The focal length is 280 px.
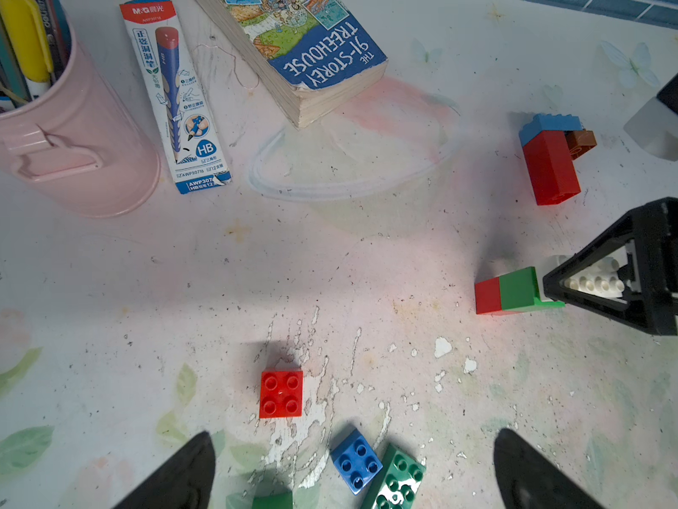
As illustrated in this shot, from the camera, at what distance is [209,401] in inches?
9.49

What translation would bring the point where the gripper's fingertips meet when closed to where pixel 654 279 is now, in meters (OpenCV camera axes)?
(0.158, -0.044, 0.046)

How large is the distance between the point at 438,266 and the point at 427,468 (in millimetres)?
184

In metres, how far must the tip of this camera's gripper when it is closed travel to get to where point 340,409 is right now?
0.181

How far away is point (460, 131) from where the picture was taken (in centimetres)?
35.6

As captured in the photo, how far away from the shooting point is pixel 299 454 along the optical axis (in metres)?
0.241

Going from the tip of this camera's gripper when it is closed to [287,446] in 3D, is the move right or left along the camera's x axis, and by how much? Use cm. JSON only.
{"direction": "left", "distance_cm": 5.0}

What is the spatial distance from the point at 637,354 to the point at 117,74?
2.107 feet

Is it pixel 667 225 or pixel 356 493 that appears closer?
pixel 667 225

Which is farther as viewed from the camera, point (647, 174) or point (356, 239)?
point (647, 174)

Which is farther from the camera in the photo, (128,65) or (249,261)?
(128,65)

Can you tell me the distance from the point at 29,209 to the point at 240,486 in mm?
281

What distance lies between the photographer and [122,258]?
0.849 feet

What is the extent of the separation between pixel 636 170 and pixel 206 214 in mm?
571

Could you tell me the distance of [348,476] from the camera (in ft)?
0.751

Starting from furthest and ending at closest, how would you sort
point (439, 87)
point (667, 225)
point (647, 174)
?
point (647, 174), point (439, 87), point (667, 225)

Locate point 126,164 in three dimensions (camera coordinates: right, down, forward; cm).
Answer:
(-16.5, -6.5, 23.6)

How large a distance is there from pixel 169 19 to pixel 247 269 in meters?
0.248

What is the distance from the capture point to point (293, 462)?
0.238 m

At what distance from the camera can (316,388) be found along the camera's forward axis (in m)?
0.256

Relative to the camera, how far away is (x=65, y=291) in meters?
0.246

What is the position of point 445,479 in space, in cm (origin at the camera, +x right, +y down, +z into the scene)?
(10.1, 19.9, 25.4)

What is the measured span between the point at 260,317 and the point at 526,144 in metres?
0.375

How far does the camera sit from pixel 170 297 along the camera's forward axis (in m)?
0.257

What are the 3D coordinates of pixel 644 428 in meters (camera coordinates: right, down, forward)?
(0.355, 0.188, 0.300)

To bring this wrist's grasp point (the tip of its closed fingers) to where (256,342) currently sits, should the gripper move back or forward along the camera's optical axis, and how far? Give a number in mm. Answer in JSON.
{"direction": "forward", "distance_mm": 166}

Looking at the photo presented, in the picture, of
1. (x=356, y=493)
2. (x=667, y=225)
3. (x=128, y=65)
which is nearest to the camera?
(x=667, y=225)
